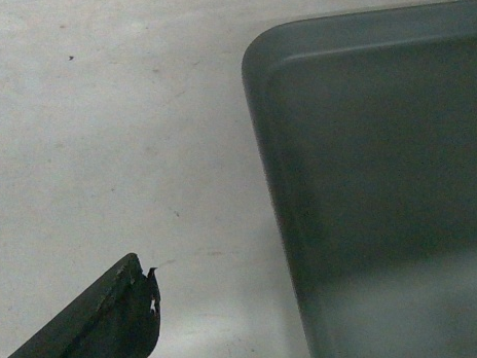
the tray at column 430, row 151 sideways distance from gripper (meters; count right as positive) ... 0.062
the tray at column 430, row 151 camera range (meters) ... 0.182
